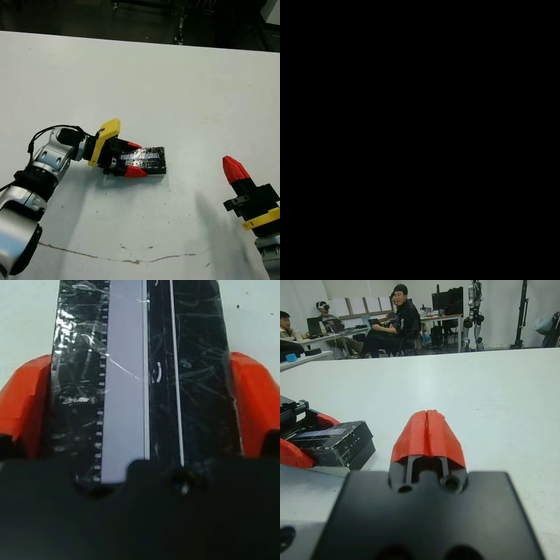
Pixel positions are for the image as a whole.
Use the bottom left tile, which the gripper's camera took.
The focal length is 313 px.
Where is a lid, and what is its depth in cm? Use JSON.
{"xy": [140, 327], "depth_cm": 11.5}
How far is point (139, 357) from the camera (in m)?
0.109
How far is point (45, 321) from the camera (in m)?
0.145
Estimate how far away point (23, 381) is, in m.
0.098
